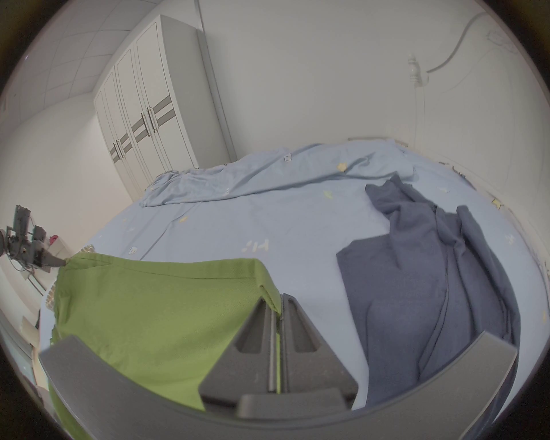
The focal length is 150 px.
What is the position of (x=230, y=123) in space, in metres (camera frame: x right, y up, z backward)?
(-0.438, 0.960, -1.283)

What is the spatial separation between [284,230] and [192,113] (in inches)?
51.67

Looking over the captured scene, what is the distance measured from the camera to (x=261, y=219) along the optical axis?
0.34 m

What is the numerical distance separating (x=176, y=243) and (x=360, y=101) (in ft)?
5.01

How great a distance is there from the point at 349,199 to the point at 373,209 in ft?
0.21

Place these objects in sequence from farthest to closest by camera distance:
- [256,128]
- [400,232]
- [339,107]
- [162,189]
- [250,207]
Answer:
1. [256,128]
2. [339,107]
3. [162,189]
4. [250,207]
5. [400,232]

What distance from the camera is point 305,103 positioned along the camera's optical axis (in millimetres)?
1043

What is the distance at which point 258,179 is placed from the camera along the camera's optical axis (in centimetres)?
47.4

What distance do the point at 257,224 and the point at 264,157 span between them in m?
0.40

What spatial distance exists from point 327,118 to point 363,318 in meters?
1.40

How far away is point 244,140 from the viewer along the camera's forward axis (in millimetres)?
1369

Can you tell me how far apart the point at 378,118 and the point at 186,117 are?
157.0 cm

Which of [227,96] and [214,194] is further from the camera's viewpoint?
[227,96]

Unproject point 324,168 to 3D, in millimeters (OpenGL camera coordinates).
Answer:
(156, 162, -439)

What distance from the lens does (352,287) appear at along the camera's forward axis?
164 mm

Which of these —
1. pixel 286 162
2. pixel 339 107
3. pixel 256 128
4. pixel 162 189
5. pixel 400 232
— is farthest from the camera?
pixel 256 128

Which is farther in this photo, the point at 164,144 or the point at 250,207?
the point at 164,144

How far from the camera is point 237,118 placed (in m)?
1.24

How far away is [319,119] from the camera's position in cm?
109.5

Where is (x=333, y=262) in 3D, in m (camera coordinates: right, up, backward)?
(0.086, -0.062, -0.206)

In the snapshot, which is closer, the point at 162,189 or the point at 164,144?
the point at 162,189

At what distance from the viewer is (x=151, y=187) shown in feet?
2.64

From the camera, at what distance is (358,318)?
0.437 ft
